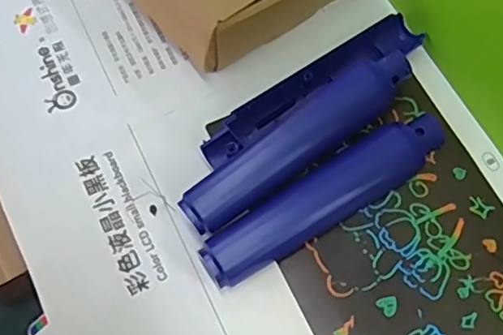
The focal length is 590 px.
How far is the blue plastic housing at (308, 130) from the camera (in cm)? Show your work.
Edges: (188, 219), (406, 58)
Physical span ≈ 16.7 cm
Apparent span = √((406 - 188)² + (219 - 58)²) = 271 px
Depth = focal length · physical span / apparent span = 590 · 16.7 / 271 = 36.4 cm
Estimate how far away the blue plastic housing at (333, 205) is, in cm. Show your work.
Edges: (208, 274), (439, 123)
Physical span ≈ 16.8 cm
Apparent span = √((439 - 208)² + (274 - 123)²) = 276 px
Depth = focal length · physical span / apparent span = 590 · 16.8 / 276 = 35.9 cm
